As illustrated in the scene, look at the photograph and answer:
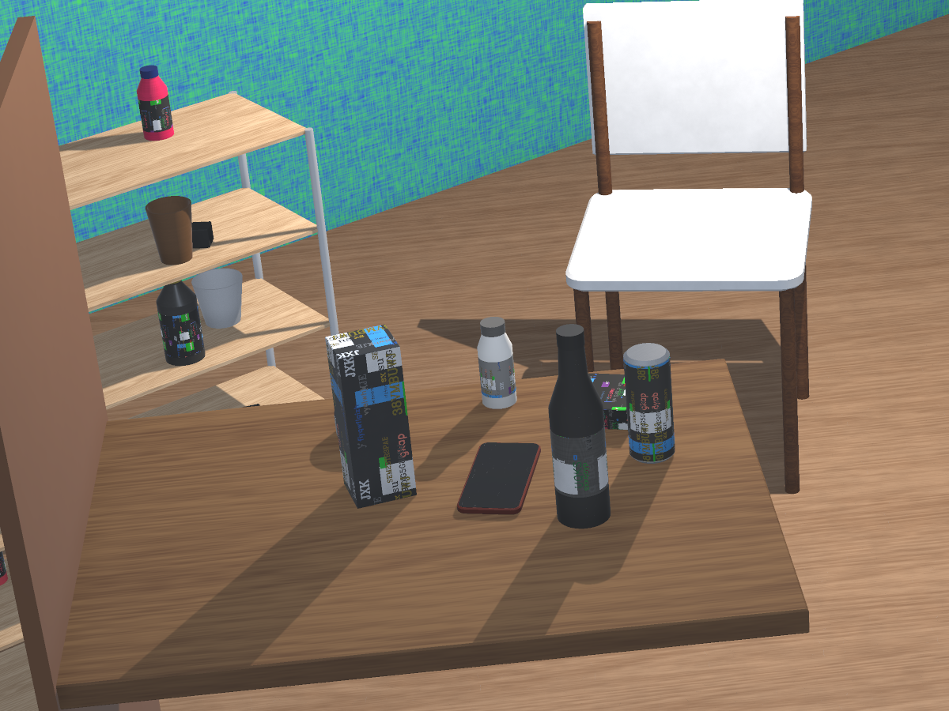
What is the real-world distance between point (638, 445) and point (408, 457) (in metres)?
0.266

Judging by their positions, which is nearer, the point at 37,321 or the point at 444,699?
the point at 37,321

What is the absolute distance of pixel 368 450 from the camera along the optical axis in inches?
102.41

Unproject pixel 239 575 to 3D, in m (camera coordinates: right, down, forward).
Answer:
(-0.258, 0.241, 2.523)

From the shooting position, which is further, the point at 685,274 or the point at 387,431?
the point at 685,274

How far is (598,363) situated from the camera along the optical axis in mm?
4947

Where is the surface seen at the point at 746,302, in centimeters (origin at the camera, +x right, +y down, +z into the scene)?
(60.9, -11.9, 515.2)

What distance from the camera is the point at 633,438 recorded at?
2655mm

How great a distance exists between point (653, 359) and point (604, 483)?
0.164 metres

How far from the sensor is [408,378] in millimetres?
4962

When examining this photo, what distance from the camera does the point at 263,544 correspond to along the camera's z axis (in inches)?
101.44

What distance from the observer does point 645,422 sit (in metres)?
2.634

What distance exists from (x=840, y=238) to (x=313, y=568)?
3.112 meters

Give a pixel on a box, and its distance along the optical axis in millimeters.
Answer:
(371, 415), 2584 millimeters

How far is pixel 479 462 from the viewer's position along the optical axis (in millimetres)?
2684

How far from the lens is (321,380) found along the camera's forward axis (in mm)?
4991

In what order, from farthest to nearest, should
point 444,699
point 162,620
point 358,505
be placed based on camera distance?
point 444,699 > point 358,505 > point 162,620

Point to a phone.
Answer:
(499, 479)

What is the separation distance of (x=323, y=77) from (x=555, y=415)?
10.449 ft
